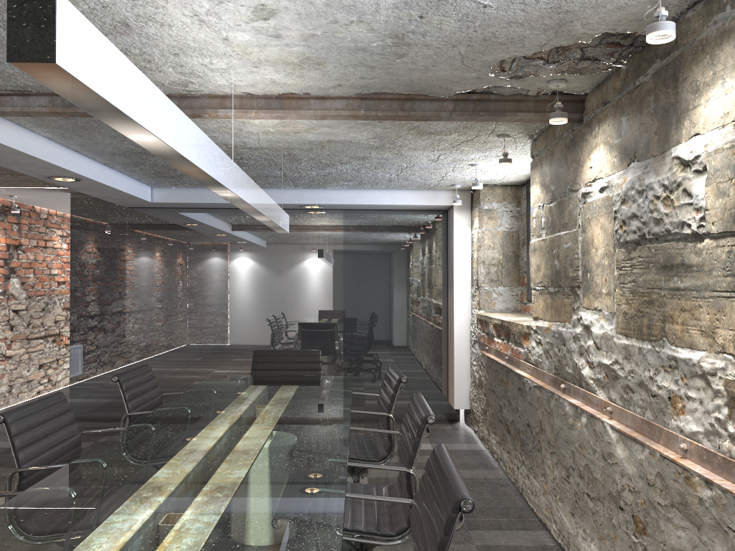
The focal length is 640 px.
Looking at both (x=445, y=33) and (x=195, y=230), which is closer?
(x=445, y=33)

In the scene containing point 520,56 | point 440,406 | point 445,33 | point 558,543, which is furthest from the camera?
point 440,406

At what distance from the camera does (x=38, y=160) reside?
373cm

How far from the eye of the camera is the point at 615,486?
2.49 m

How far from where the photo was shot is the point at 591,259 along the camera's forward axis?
2.75 metres

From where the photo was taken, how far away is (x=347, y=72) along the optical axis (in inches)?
101

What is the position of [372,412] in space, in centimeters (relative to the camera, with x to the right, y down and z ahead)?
(2, 68, 316)

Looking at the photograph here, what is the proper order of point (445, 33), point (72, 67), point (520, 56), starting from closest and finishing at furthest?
point (72, 67), point (445, 33), point (520, 56)

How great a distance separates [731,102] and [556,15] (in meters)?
0.60

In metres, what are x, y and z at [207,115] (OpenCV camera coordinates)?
(-0.72, -0.73, 2.88)

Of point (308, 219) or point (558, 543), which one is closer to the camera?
point (558, 543)

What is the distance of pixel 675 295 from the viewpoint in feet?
6.63

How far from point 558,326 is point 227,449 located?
176 centimetres

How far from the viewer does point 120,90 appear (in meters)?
1.21

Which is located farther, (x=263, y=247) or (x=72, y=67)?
(x=263, y=247)

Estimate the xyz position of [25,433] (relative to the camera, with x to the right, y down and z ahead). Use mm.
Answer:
(-1245, 576, 2317)

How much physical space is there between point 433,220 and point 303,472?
431 cm

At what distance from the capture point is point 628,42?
226 centimetres

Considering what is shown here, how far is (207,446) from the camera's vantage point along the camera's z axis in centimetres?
230

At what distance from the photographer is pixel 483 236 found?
535 centimetres

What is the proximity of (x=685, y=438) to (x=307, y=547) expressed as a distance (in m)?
1.19

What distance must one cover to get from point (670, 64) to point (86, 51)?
1.78 meters

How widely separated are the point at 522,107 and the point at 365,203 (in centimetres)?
286
